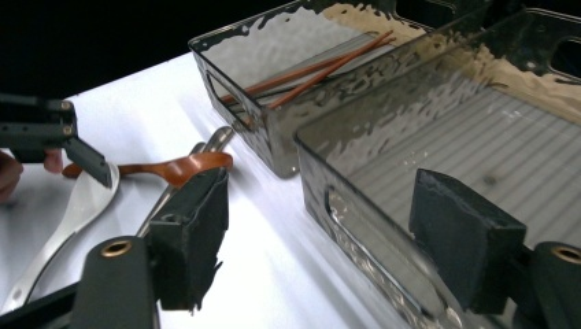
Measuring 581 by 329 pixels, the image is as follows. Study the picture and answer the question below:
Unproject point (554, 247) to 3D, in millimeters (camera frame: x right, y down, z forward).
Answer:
(56, 18, 62)

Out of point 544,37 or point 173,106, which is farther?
point 173,106

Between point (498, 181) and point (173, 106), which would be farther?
point (173, 106)

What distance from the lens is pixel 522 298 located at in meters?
0.06

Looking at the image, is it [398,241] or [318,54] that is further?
[318,54]

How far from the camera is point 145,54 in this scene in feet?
1.64

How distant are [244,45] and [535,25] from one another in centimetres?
27.6

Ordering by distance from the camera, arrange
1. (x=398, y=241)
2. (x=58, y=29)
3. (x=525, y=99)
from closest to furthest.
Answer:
(x=398, y=241) → (x=525, y=99) → (x=58, y=29)

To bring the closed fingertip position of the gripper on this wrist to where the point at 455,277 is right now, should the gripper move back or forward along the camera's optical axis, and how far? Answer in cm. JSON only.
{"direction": "back", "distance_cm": 3.5}

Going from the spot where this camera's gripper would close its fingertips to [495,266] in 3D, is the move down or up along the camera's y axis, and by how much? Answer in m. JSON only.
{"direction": "down", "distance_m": 0.017}

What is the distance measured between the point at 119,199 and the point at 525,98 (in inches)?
15.53

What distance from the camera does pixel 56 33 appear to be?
0.43 metres

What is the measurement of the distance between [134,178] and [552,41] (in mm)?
395

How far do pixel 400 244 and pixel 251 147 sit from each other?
0.18 metres

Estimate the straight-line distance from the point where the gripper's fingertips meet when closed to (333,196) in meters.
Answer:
0.07

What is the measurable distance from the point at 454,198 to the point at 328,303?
0.14 meters

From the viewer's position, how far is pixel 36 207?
0.885 feet

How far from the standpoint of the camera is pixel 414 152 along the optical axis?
26.0 centimetres

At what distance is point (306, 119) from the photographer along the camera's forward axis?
0.22 meters

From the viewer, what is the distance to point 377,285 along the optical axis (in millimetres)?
183

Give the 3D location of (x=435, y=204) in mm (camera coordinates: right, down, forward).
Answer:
(42, 12, 86)

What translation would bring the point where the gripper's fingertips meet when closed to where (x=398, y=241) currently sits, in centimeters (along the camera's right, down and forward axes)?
(4.0, 2.8, 2.2)

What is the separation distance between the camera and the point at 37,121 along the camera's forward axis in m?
0.21

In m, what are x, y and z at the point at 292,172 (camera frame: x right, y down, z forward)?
(0.002, 0.006, 0.256)

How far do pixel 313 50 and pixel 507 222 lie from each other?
0.36 metres

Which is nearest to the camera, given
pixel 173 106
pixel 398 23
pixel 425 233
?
pixel 425 233

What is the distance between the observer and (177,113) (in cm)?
34.4
